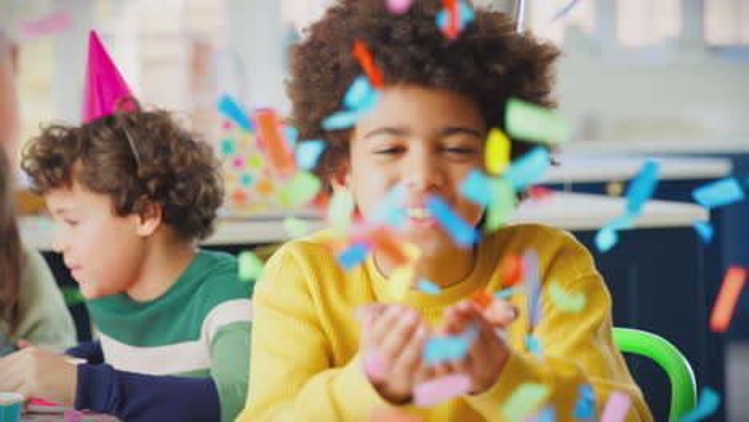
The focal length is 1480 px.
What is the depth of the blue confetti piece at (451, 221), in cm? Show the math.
Endpoints: (427, 197), (474, 245)
Physical size ~ 5.3 cm
Size in the image = sqrt((474 - 427)**2 + (245 - 197)**2) = 67 px
Distance from the camera = focal length * physical size / size in the image = 1480 * 5.3 / 67 = 117.1 cm
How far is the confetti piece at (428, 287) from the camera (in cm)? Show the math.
Endpoints: (416, 283), (440, 292)
Physical size ~ 2.2 cm
Size in the image = sqrt((440 - 416)**2 + (292 - 283)**2) = 26 px
Distance from the camera = focal length * physical size / size in the image = 1480 * 2.2 / 26 = 125.2 cm
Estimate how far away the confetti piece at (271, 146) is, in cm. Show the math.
Endpoints: (260, 108), (285, 177)
Physical size ~ 7.2 cm
Size in the image = sqrt((285 - 260)**2 + (177 - 108)**2) = 73 px
Distance from the camera = focal length * physical size / size in the image = 1480 * 7.2 / 73 = 146.0 cm
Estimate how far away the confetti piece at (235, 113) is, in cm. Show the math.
Endpoints: (218, 101), (253, 128)
Physical size ~ 4.1 cm
Size in the image = sqrt((253 - 218)**2 + (128 - 101)**2) = 44 px
Distance from the camera = focal length * physical size / size in the image = 1480 * 4.1 / 44 = 137.9 cm
